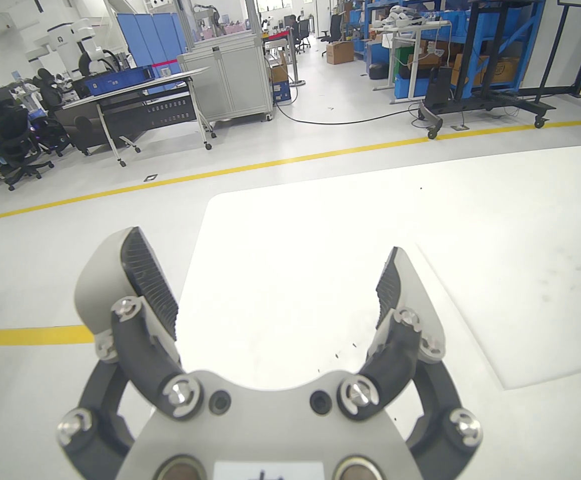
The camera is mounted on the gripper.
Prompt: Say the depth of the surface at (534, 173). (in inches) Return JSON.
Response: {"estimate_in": 17.2}

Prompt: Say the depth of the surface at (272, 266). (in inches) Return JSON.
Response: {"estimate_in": 14.2}

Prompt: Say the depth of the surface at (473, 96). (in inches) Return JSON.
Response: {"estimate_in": 88.1}

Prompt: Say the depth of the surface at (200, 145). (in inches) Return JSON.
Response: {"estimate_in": 106.3}

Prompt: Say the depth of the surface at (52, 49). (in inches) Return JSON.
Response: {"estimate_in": 103.9}

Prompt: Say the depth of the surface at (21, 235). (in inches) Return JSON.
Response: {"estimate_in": 73.4}

